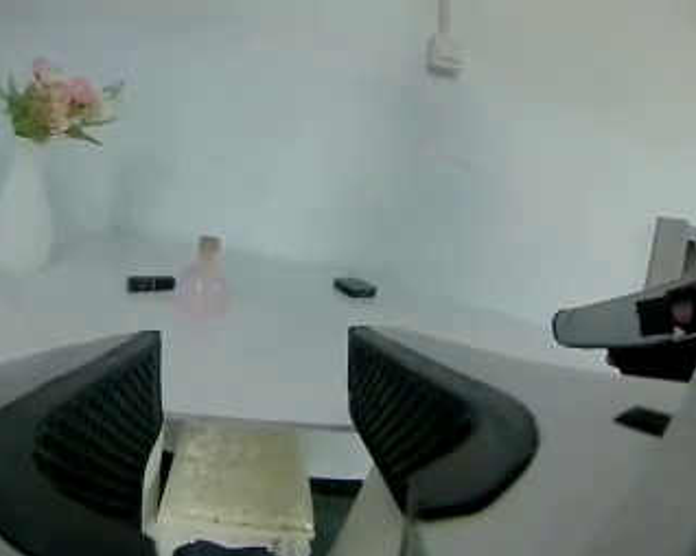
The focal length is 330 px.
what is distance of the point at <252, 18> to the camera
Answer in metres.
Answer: 0.602 metres.
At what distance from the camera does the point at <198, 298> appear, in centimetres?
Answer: 42.3 centimetres.
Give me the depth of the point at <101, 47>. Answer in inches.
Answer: 20.8 inches.
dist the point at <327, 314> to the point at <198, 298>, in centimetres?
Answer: 21.4 centimetres.
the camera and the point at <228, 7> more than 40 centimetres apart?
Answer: Yep.
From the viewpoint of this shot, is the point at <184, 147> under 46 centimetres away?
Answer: Nope.
